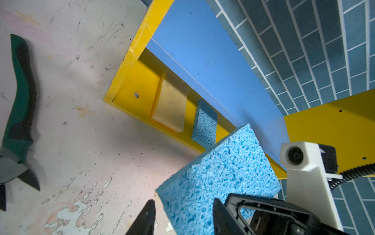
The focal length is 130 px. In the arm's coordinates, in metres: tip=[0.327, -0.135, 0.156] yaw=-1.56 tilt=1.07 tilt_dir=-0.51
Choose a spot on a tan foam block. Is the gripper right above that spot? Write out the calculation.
Tan foam block: pixel (171, 106)
Going straight down, the gripper lands at: (179, 204)
Offset right in the picture: about 0.070 m, ignoring height (the point only appears left of the landing spot because of the viewpoint)
Offset up in the picture: about 0.154 m
Picture right, in the arm's axes = (cos(yaw), sin(yaw)) = (cos(-1.56), sin(-1.56)) = (0.011, -1.000)
Picture up, in the arm's axes = (-sin(yaw), cos(yaw)) = (1.000, 0.011)
Move = offset right * picture right + offset up * picture up = 0.070 * (0.011, -1.000) + 0.154 * (1.000, 0.011) = (0.155, -0.068) m
Target = tip + move = (0.327, -0.135) + (0.155, -0.068) = (0.482, -0.203) m
Length of the move = sqrt(0.155^2 + (-0.068)^2) = 0.169 m
Lined up (within 0.02 m)? 0.169 >= 0.02, so no
